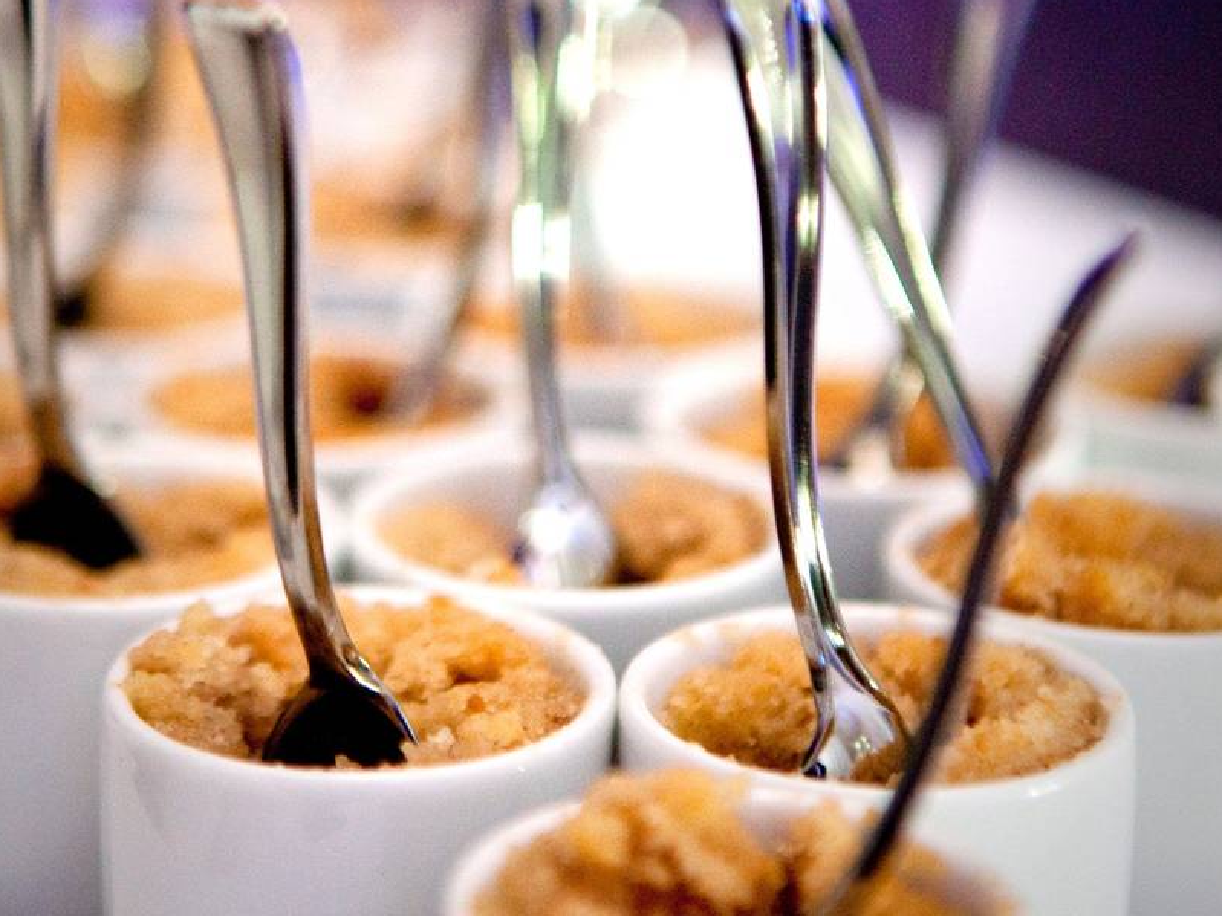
<question>Guess the length of the ceramic cup rim at pixel (406, 777). Use millimeters. Answer in a sentence.</question>
<answer>The longest visible dimension of the ceramic cup rim at pixel (406, 777) is 58 mm.</answer>
<question>At what distance from the camera does the ceramic cup rim at pixel (406, 777) appear in millimeters? Answer in a sentence.</question>
<answer>As far as I can tell, the ceramic cup rim at pixel (406, 777) is 247 mm from the camera.</answer>
<question>Estimate the real-world distance between the small white cup at pixel (332, 454) and the metal spoon at pixel (793, 326). Use millimeters. Answer in a sentence.</question>
<answer>Measured in 3D, the distance from the small white cup at pixel (332, 454) to the metal spoon at pixel (793, 326) is 128 mm.</answer>
<question>Which is farther away in this picture, the metal spoon at pixel (793, 326) or the small white cup at pixel (332, 454)? Answer in a sentence.</question>
<answer>Of the two, the metal spoon at pixel (793, 326) and the small white cup at pixel (332, 454), the farther is the small white cup.</answer>
<question>How much does the golden brown crumble at pixel (403, 644) measure along its longest side in millimeters? Answer in a sentence.</question>
<answer>Based on the photo, the length of the golden brown crumble at pixel (403, 644) is estimated at 55 mm.</answer>
